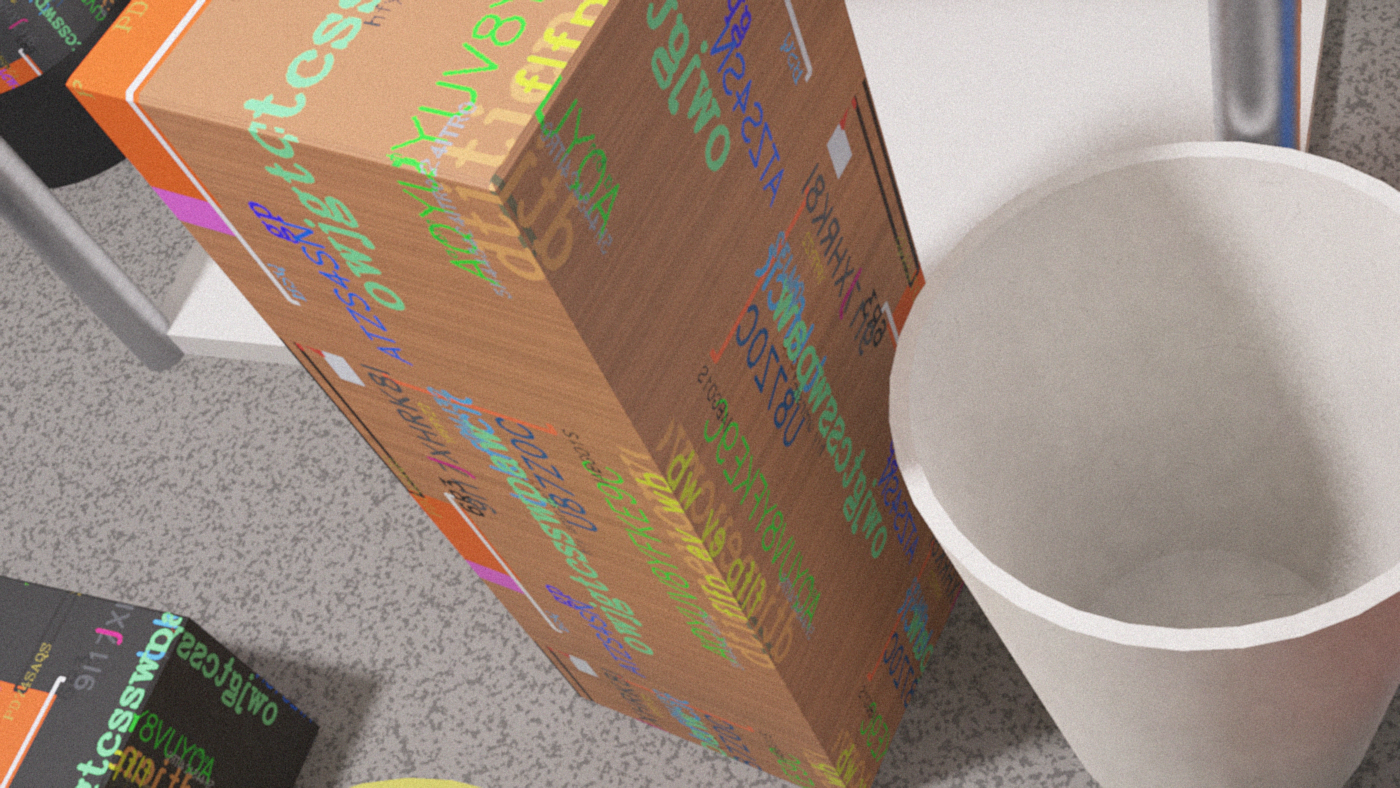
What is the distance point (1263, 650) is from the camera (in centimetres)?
22.3

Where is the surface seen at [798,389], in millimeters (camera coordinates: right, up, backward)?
(15, 1, -264)

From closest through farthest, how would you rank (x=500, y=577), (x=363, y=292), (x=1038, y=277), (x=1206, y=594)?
(x=363, y=292) → (x=1038, y=277) → (x=500, y=577) → (x=1206, y=594)

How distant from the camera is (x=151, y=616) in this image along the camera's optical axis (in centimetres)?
34.2

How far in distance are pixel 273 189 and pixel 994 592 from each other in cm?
11.1

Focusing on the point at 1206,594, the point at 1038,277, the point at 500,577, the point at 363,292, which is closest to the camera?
the point at 363,292

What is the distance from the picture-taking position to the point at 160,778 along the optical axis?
338mm

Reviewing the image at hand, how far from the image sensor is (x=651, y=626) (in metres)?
0.298

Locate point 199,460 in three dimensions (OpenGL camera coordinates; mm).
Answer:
(-130, -17, -442)

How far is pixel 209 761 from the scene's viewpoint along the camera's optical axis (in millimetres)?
351

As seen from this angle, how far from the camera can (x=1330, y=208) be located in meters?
0.262

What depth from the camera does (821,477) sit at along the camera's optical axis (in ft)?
0.920

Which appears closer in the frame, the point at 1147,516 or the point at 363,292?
the point at 363,292

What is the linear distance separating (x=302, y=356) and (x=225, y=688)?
119mm

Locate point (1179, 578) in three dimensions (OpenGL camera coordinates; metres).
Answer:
(0.097, -0.037, -0.345)

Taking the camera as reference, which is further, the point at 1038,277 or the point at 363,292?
the point at 1038,277

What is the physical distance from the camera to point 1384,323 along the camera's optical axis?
26.8 cm

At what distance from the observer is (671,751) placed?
1.179 ft

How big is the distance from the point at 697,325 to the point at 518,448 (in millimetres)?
38

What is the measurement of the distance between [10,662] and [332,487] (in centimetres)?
9.8

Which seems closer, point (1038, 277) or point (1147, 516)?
point (1038, 277)

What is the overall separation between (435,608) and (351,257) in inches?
7.49

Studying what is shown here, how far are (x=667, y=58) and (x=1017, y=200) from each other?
8.5 cm
